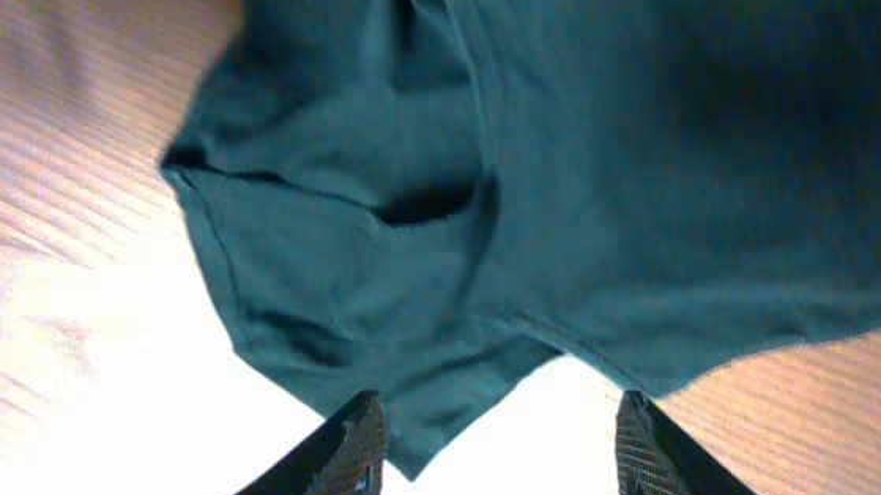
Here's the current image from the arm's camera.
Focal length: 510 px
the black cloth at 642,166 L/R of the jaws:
right
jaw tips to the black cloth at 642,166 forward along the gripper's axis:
4.4 inches
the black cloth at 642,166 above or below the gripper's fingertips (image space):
above
